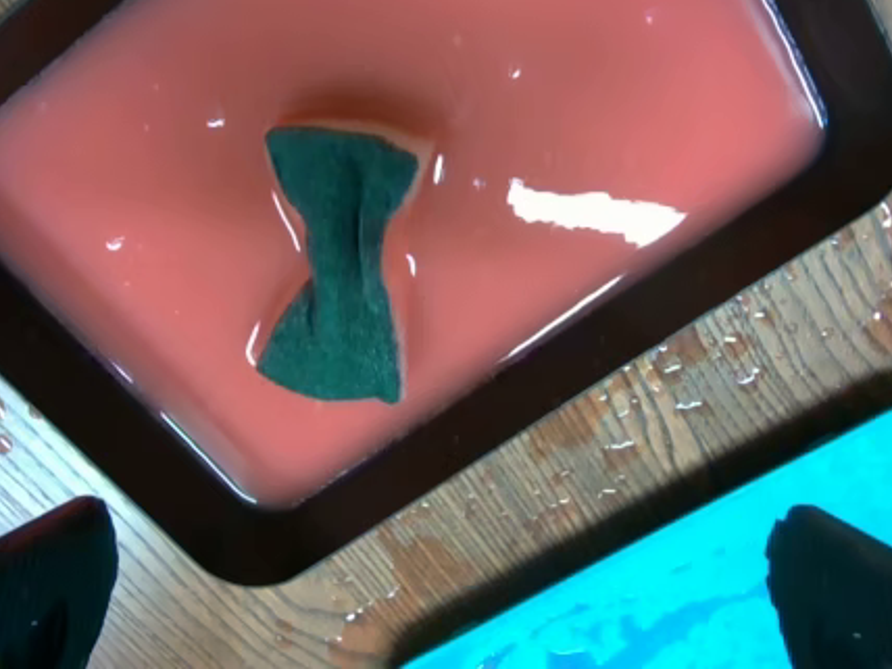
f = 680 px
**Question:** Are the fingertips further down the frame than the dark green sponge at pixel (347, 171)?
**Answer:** yes

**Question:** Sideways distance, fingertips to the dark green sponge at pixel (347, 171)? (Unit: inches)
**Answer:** left: 1.1

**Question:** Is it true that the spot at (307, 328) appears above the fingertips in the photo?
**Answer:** yes

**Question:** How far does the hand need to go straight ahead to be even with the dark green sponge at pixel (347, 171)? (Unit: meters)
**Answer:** 0.127

